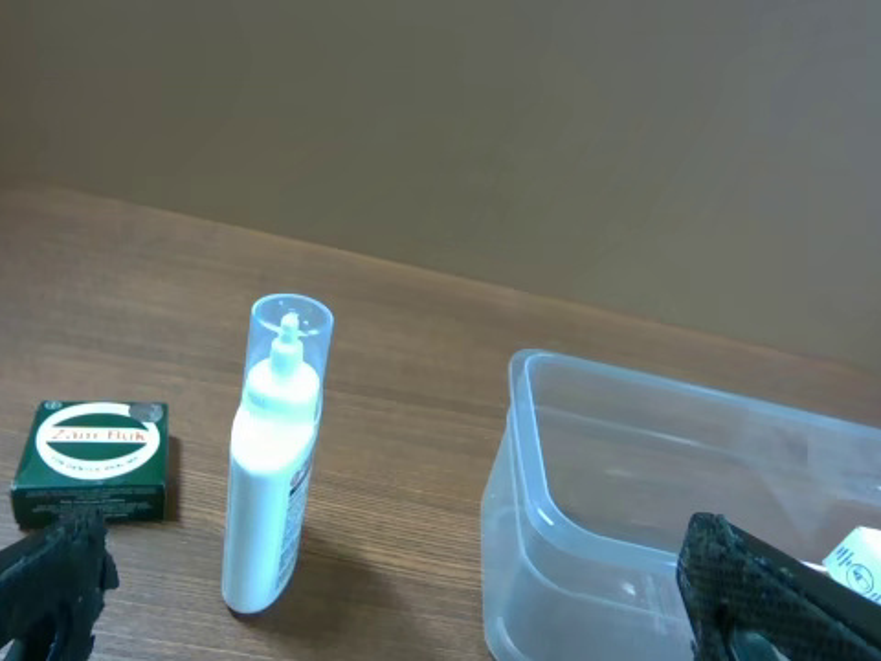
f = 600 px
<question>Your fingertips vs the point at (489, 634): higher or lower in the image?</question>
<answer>The fingertips are higher in the image.</answer>
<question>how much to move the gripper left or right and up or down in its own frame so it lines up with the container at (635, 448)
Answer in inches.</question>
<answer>You'd move 5 in to the right and 5 in down.</answer>
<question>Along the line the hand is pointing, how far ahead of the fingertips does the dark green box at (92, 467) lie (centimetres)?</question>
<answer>Estimated 15 cm.</answer>
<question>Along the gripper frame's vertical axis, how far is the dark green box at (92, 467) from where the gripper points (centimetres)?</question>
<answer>The gripper should go 11 cm down.</answer>
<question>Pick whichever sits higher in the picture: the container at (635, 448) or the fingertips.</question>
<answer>The container at (635, 448) is higher in the picture.</answer>
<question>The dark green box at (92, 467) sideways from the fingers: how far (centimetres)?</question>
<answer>Should be 14 cm to the left.</answer>
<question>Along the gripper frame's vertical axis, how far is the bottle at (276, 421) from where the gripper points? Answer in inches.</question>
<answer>For the arm to point straight at the bottle at (276, 421), its up/down shift in the end effector's frame is 2 in down.</answer>
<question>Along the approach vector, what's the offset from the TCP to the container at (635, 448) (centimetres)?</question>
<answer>20 cm along the approach axis.</answer>
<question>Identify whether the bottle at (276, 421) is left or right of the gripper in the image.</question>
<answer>Should be left.</answer>
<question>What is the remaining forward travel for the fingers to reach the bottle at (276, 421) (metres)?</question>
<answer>The bottle at (276, 421) is 0.11 m ahead.</answer>
